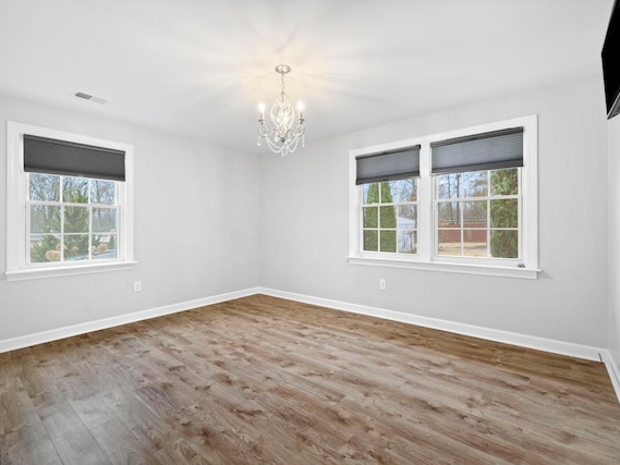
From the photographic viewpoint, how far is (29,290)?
346 centimetres

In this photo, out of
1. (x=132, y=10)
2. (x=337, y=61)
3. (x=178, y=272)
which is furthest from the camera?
(x=178, y=272)

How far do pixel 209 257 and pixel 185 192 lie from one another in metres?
1.07

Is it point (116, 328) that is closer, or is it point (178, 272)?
point (116, 328)

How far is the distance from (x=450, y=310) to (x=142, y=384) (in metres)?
3.17

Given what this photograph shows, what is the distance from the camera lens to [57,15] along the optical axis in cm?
213

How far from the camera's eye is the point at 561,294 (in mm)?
3041

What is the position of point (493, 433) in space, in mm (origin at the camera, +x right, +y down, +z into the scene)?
(1071, 1178, 1870)

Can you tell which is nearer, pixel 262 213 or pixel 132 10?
pixel 132 10

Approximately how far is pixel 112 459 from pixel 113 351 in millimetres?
1747

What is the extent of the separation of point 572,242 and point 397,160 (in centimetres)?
209

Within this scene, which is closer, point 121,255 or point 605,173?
point 605,173

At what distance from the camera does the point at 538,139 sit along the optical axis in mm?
3148

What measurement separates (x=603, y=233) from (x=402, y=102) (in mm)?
2261

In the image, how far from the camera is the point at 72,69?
110 inches

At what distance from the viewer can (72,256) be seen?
389 cm

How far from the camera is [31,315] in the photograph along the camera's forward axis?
3.47 m

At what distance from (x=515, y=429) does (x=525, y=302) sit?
1.70 metres

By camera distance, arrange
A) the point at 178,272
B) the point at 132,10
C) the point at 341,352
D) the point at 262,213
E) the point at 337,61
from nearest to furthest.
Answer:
the point at 132,10 → the point at 337,61 → the point at 341,352 → the point at 178,272 → the point at 262,213

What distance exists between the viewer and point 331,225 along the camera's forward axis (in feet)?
15.9

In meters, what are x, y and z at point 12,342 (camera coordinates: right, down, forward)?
(-2.98, 1.10, 3.32)

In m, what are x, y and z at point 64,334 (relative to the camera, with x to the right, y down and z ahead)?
(-2.71, 1.14, 3.66)

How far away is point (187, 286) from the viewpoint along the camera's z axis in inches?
192
